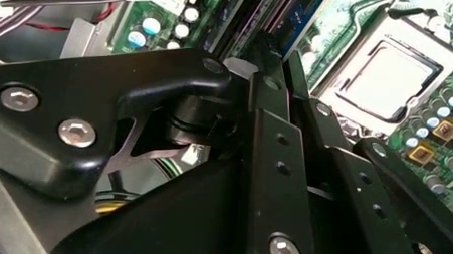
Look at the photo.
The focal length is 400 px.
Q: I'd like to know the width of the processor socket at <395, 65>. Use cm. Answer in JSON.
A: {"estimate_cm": 5.4}
